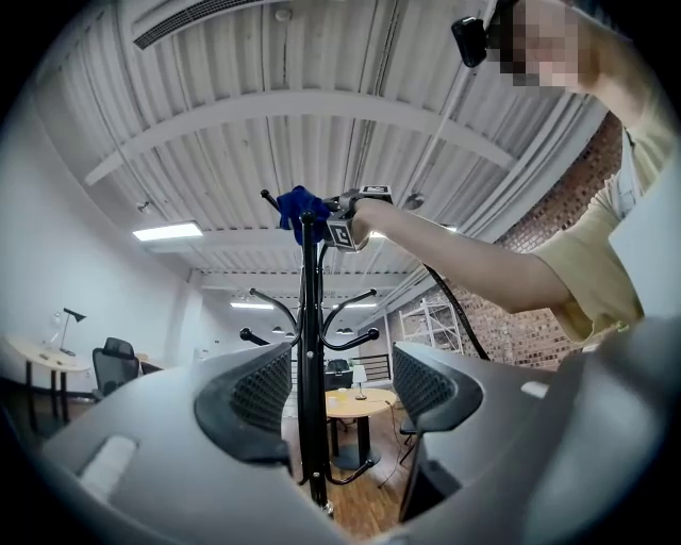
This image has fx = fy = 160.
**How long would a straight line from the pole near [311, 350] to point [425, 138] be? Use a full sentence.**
A string stretched from the pole near [311, 350] to point [425, 138] would measure 6.1 ft.

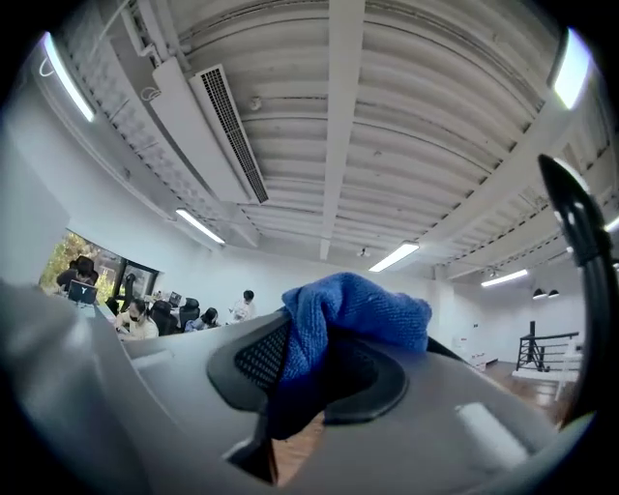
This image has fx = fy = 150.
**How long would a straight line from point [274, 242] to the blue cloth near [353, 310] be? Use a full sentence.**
A string stretched from point [274, 242] to the blue cloth near [353, 310] would measure 11.3 ft.

